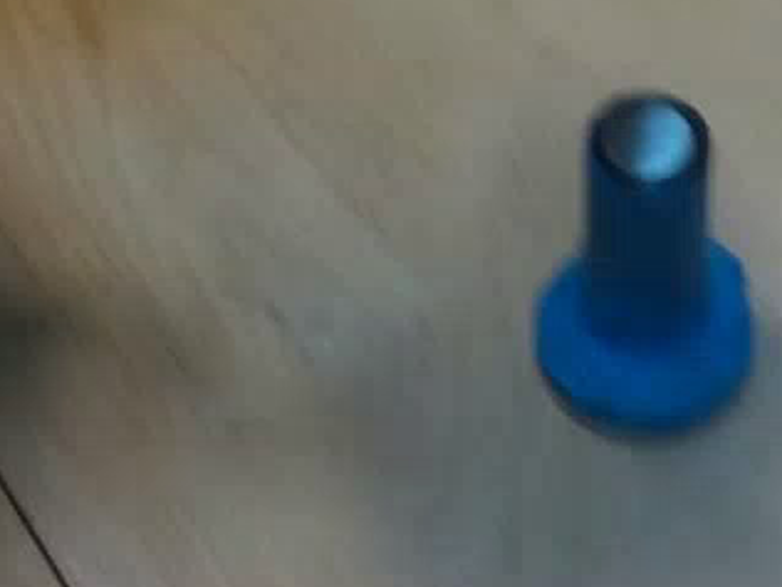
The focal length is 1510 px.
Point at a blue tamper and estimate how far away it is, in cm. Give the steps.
Pixel: (642, 320)
Endpoints: (643, 95), (643, 429)
Apparent size = 429 − 95 = 334 px
Physical size ≈ 7.3 cm
Depth = focal length × physical size / apparent size = 1510 × 7.3 / 334 = 33.0 cm
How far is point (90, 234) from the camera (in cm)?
37.4
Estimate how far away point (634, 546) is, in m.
0.327
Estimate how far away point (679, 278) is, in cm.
31.3
